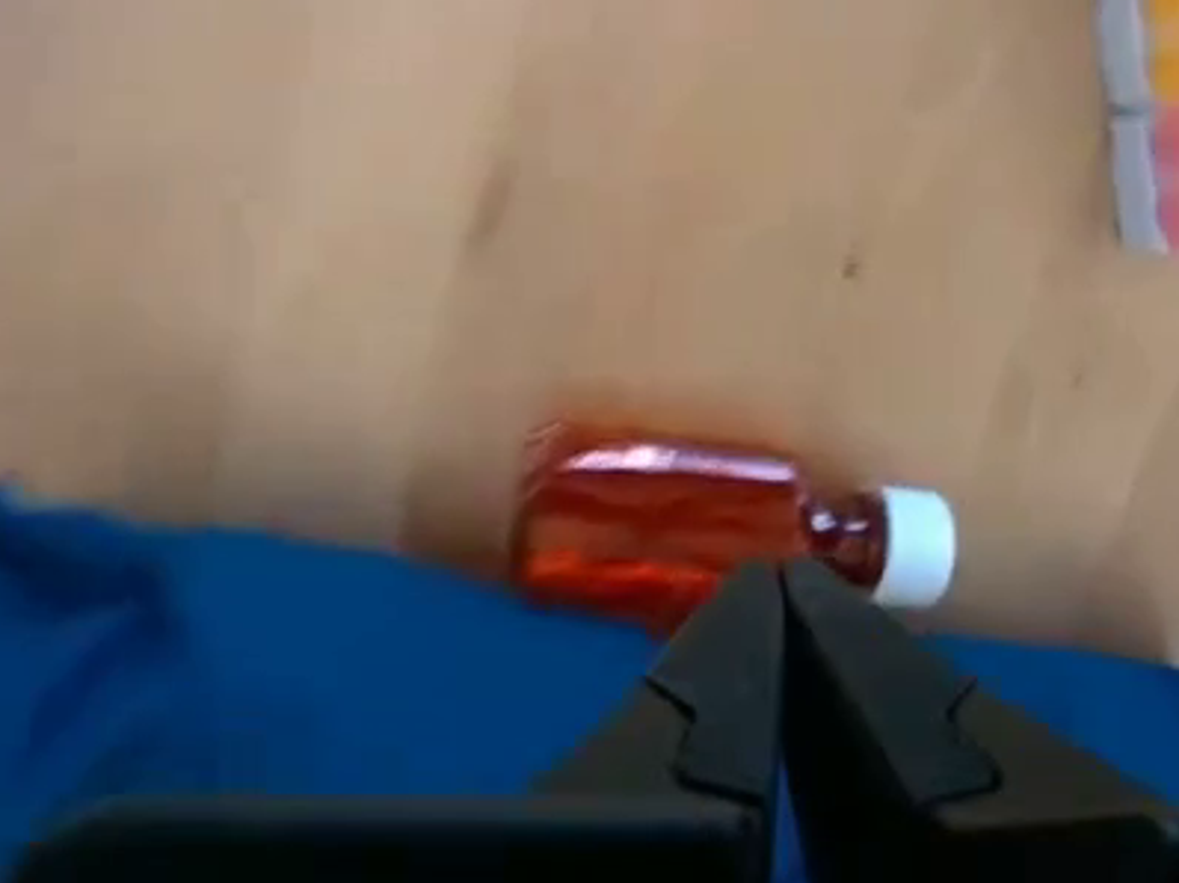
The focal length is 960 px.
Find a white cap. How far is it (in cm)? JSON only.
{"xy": [919, 555], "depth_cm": 23.2}
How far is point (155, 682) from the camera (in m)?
0.17
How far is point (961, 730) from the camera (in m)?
0.07
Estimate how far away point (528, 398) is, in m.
0.24
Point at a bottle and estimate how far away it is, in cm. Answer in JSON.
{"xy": [656, 511], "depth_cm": 22.5}
